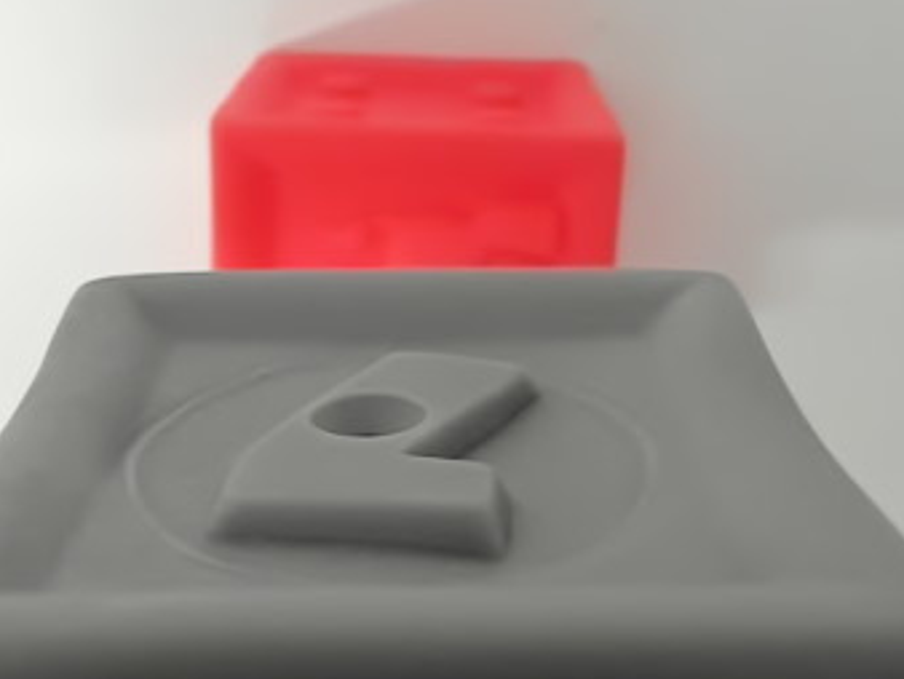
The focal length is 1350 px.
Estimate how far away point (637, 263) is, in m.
0.232
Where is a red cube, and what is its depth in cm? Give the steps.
Location: (351, 161)
Edges: (215, 159), (621, 159)
Apparent span = 621 - 215 = 406 px
True span ≈ 5.2 cm
Distance = focal length * true span / apparent span = 1350 * 5.2 / 406 = 17.3 cm
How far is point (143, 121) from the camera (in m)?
0.226
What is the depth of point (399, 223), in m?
0.178
